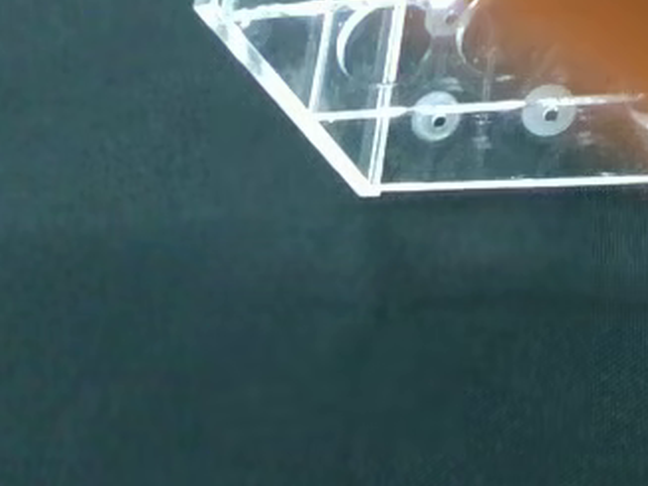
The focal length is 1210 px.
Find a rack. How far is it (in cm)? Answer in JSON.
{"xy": [357, 88], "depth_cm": 25.9}
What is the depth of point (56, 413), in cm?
26.6
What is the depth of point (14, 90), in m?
0.314
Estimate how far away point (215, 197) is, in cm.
27.6
